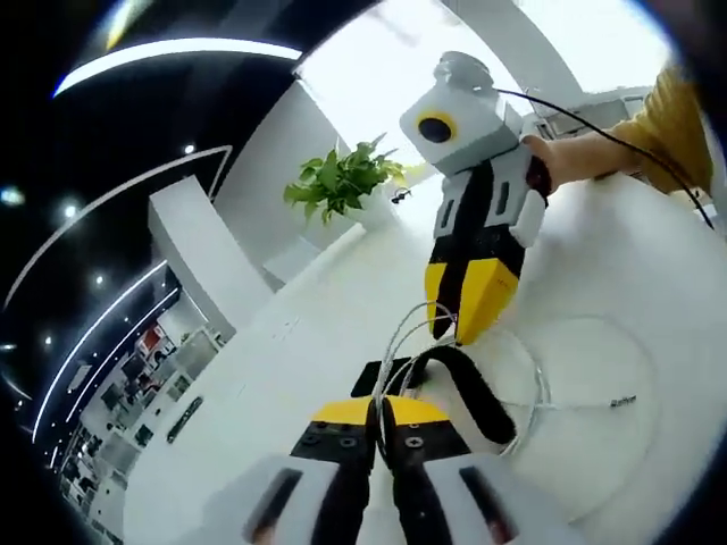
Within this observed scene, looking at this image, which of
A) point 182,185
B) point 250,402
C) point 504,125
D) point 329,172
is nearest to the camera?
point 504,125

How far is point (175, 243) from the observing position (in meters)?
1.891

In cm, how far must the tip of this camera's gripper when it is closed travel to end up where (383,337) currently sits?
9.7

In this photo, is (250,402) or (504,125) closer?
(504,125)

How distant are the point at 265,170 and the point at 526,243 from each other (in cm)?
319.9

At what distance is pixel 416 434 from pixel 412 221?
55.5 cm

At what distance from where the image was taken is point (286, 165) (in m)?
2.407

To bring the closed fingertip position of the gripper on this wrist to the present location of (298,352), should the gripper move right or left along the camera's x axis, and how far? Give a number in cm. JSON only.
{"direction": "left", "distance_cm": 10.3}

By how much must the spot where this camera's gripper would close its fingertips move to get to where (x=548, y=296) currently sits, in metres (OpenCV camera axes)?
(0.121, -0.044, 0.010)

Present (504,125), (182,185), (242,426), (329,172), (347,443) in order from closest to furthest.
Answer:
(347,443)
(504,125)
(242,426)
(329,172)
(182,185)

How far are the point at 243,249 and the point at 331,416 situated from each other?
4079 mm

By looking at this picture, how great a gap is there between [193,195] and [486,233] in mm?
3210

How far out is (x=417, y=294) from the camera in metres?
0.254

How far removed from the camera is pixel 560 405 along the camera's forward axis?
2.96 inches

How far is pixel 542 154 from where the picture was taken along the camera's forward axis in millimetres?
131

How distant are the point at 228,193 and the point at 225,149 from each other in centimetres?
79.5

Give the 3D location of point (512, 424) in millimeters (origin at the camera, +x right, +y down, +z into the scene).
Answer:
(64, 63, 85)

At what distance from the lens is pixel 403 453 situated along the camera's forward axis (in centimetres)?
6.3

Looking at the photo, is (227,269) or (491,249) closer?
(491,249)

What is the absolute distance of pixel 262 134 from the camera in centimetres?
226.5

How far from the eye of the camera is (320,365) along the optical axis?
9.63 inches

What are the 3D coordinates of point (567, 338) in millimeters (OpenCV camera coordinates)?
(107, 28, 100)

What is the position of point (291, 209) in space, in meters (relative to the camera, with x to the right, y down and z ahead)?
(-1.037, -0.970, 2.733)

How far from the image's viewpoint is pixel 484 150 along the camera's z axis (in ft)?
0.447

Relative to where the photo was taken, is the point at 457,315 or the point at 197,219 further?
the point at 197,219

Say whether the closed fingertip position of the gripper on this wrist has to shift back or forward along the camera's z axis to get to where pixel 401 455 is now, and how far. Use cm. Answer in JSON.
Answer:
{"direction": "back", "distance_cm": 6.2}

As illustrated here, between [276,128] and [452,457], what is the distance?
309.0 centimetres
